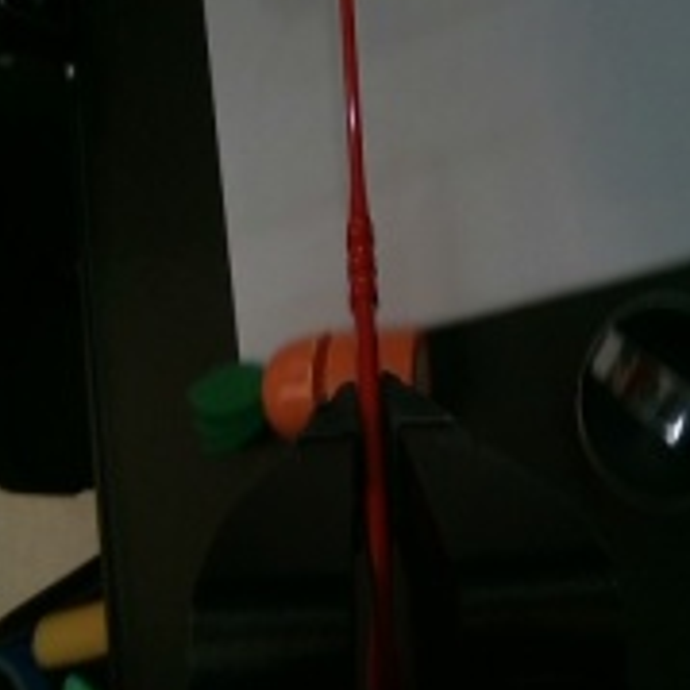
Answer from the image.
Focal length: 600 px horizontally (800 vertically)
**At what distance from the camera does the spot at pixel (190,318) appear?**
338 mm

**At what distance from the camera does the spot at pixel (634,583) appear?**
245 mm

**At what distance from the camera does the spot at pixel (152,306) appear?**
348 mm

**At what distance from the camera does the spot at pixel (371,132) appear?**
293 mm

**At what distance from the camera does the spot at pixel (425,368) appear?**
273 mm

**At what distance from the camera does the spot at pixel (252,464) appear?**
325 mm

